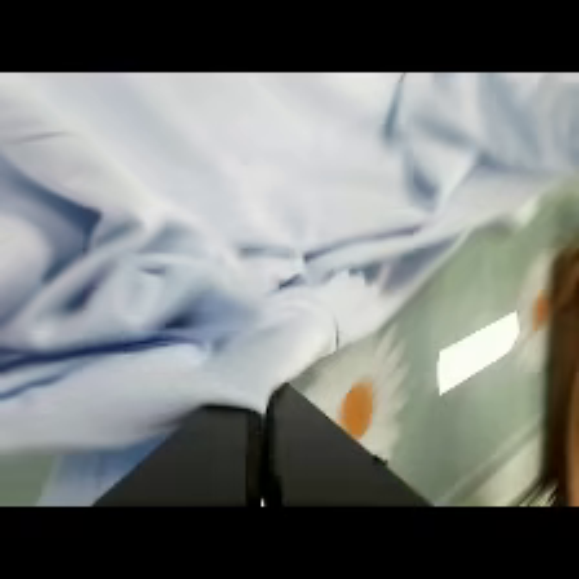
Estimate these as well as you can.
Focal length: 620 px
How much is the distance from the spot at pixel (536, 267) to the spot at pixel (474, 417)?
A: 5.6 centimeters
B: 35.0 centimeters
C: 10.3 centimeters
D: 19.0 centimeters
D
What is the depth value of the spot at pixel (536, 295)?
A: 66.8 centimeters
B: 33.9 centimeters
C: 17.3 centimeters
A
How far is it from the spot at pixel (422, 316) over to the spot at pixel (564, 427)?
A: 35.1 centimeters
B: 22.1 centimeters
A
